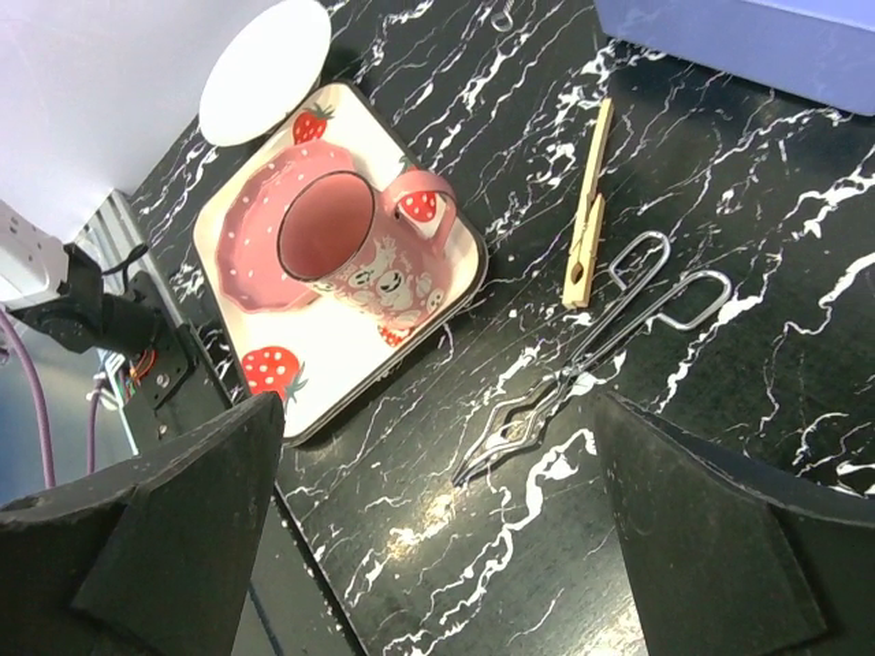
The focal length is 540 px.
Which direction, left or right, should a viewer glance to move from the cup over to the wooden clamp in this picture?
right

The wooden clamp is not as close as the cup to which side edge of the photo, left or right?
left

